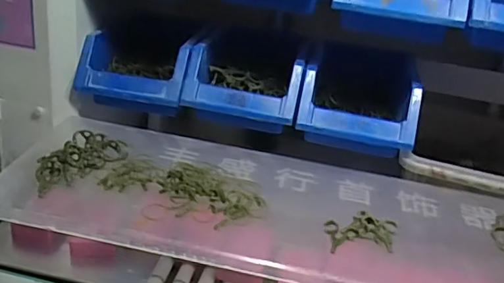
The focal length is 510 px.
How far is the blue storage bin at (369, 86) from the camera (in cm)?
57.3
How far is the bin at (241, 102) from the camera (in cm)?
59.2
